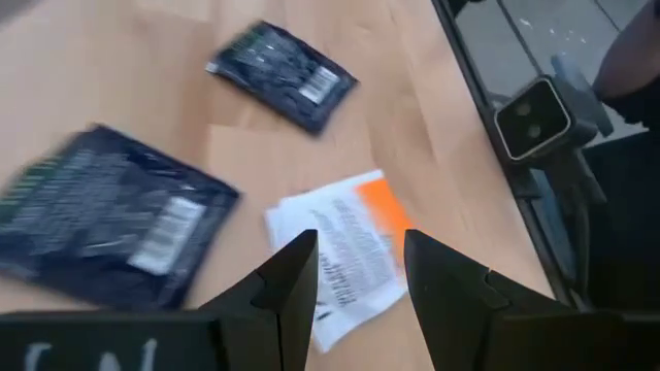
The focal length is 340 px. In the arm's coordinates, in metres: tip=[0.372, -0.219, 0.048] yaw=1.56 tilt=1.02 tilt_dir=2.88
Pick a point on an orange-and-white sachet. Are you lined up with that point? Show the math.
Orange-and-white sachet: at (345, 253)
Where the gripper would land if lowered vertically: (319, 288)
Gap right in the picture ≈ 0.013 m
Gap up in the picture ≈ 0.018 m
Picture right, in the arm's axes = (cos(yaw), sin(yaw)) = (cos(1.56), sin(1.56)) = (0.011, 1.000)
Picture up, in the arm's axes = (-sin(yaw), cos(yaw)) = (-1.000, 0.011)
Move = gap right · picture right + gap up · picture up = 0.013 · (0.011, 1.000) + 0.018 · (-1.000, 0.011) = (-0.018, 0.013) m
New position = tip + move = (0.372, -0.219) + (-0.018, 0.013) = (0.354, -0.206) m
Length of the move = √((-0.018)² + 0.013²) = 0.022 m
Lined up (within 0.02 m)? 0.022 ≥ 0.02, so no
